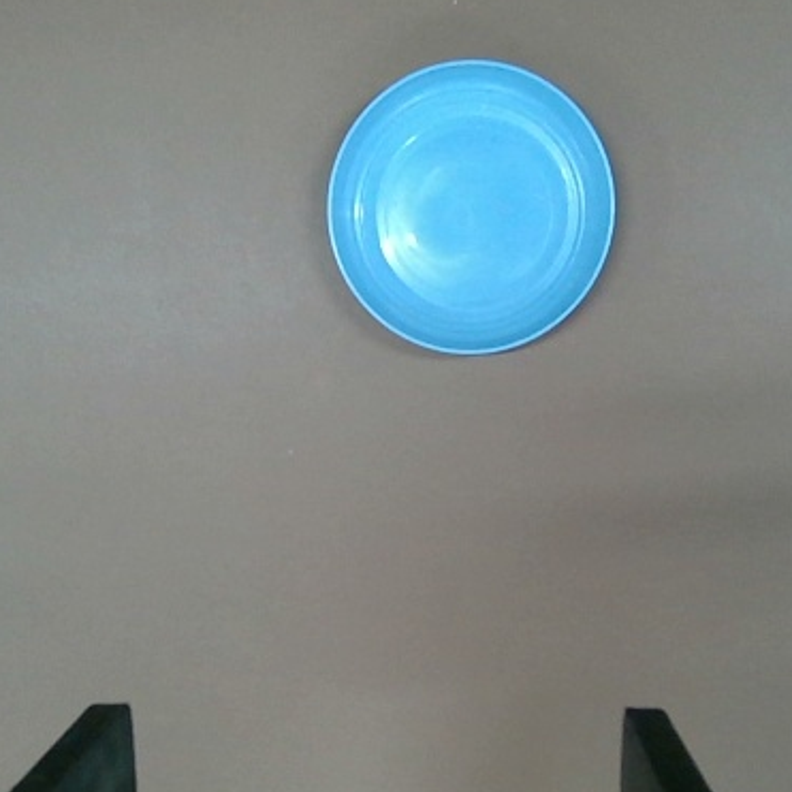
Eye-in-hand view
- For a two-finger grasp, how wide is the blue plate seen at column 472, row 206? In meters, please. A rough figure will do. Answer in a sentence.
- The span of the blue plate seen at column 472, row 206 from edge to edge is 0.20 m.
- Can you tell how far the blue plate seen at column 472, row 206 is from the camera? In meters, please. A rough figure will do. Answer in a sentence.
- From the lens, the blue plate seen at column 472, row 206 is about 0.59 m away.
